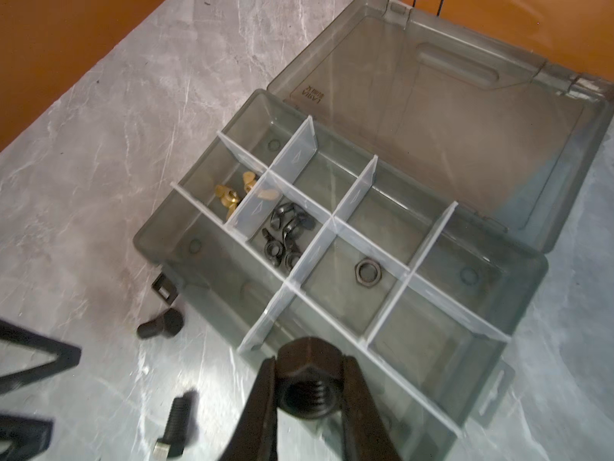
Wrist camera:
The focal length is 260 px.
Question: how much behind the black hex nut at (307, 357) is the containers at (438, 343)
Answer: 5.6 inches.

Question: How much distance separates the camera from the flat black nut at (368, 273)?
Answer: 9.7 inches.

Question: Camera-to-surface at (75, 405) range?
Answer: 10.6 inches.

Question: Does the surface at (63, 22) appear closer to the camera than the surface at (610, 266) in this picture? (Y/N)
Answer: N.

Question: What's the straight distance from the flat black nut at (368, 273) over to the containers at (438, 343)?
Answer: 3.1 inches.

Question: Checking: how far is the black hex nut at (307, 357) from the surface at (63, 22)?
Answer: 21.9 inches.

